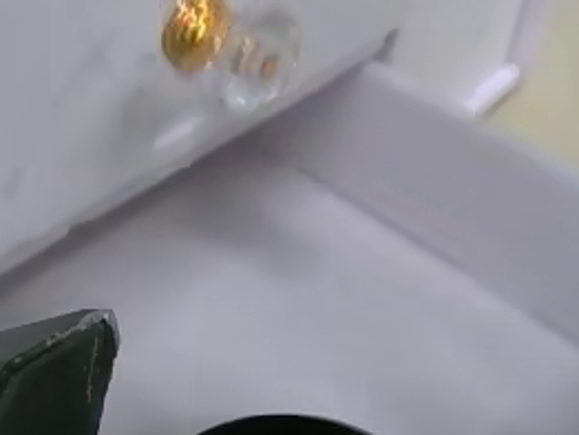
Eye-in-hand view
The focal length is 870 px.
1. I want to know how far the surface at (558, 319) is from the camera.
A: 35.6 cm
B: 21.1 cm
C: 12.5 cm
B
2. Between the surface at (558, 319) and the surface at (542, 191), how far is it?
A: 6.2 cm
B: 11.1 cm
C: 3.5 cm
C
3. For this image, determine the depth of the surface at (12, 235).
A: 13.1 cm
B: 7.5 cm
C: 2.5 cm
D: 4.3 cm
A
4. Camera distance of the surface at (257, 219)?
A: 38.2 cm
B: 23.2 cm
B
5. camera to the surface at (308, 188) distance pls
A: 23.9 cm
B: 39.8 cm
A
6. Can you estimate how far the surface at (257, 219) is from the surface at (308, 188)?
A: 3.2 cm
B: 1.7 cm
B
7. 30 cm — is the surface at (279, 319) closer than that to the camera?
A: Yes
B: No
A
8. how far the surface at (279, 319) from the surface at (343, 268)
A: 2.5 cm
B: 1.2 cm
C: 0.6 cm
A
